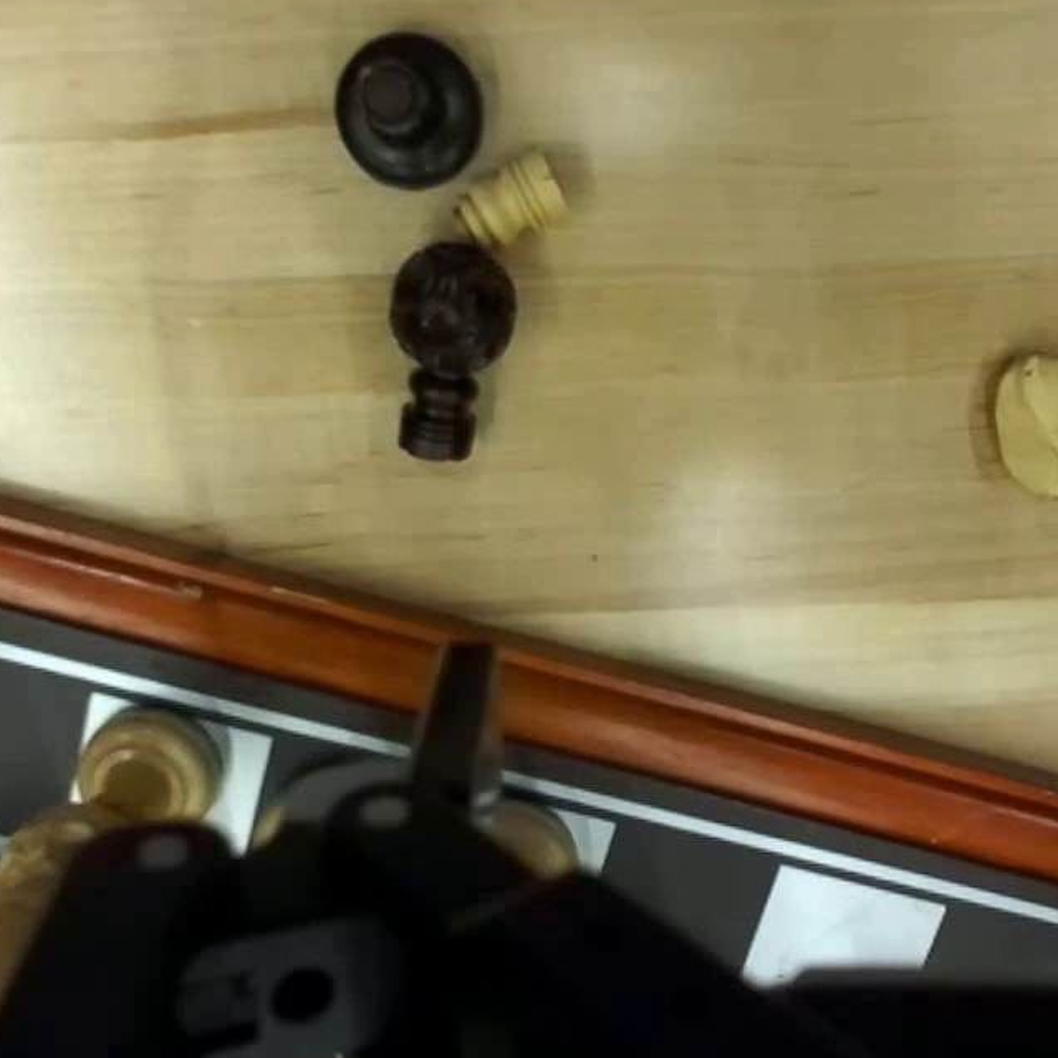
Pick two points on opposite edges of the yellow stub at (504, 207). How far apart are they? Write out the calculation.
Physical size ≈ 2.2 cm
Opposite edges: (462, 232), (557, 177)
Size in the image = √((557 − 462)² + (232 − 177)²) = 110 px
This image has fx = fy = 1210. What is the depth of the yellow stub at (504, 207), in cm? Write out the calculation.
Depth = focal length × physical size / size in the image = 1210 × 2.2 / 110 = 24.2 cm
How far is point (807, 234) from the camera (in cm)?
26.4
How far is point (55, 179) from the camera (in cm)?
25.8
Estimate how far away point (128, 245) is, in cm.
26.1
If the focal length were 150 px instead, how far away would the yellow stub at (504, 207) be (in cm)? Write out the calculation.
Depth = focal length × physical size / size in the image = 150 × 2.2 / 110 = 3.0 cm
